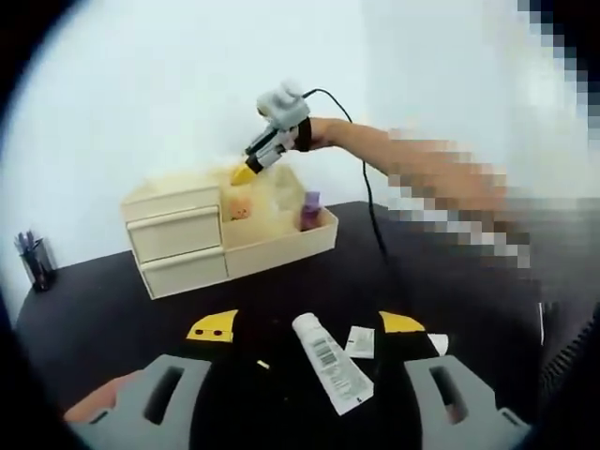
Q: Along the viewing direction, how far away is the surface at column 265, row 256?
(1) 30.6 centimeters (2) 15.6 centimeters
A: 1
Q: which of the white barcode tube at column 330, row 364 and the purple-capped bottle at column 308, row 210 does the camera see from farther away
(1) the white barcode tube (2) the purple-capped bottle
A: 2
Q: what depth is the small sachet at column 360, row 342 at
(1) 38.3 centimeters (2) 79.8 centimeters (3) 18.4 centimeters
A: 3
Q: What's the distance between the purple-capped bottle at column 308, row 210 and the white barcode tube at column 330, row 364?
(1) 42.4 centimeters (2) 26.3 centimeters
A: 2
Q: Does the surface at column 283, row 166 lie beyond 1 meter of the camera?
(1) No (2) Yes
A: 1
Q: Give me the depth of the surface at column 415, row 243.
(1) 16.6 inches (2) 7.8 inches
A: 1
